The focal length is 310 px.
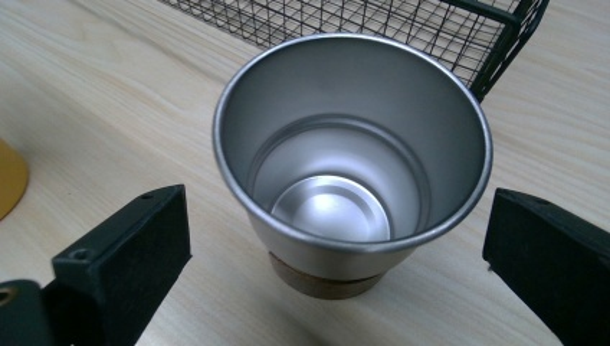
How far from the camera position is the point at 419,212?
120 mm

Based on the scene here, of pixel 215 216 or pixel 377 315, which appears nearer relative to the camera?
pixel 377 315

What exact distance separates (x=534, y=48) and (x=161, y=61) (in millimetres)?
281

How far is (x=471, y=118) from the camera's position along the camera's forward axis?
0.301 feet

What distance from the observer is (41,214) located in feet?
0.529

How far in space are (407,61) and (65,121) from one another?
0.668ft

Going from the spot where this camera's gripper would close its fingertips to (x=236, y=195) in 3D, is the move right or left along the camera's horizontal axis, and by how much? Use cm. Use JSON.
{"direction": "left", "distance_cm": 2.5}

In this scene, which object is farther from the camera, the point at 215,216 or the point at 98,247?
the point at 215,216

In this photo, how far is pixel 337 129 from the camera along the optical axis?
0.133 meters

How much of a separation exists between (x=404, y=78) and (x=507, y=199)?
5.2cm

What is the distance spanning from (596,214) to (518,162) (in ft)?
0.147

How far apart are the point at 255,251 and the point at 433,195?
0.087 m

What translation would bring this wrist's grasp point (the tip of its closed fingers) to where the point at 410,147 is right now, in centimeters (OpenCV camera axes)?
(3.3, -1.8, 0.9)

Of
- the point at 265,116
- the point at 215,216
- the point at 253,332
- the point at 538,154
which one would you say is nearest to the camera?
the point at 265,116

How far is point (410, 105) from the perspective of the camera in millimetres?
113

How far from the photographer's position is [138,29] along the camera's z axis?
0.241 m

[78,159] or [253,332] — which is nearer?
[253,332]

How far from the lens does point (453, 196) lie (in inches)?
3.67

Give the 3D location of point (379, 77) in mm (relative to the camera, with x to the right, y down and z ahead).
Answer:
(27, -35, 113)

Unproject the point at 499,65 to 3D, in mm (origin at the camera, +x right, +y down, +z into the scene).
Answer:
(87, -48, 138)

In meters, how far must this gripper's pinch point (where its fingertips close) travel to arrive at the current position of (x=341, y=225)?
0.038

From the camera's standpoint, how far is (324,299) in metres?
0.142

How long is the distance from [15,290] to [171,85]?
180 mm

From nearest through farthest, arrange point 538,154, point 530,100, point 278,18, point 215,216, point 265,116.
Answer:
point 265,116
point 215,216
point 538,154
point 530,100
point 278,18

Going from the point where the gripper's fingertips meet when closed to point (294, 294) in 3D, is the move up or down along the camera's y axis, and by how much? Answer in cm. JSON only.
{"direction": "down", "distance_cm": 4.7}

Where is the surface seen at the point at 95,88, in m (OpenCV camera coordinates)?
(-0.140, -0.057, 0.208)

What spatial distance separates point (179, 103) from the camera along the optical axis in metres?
0.202
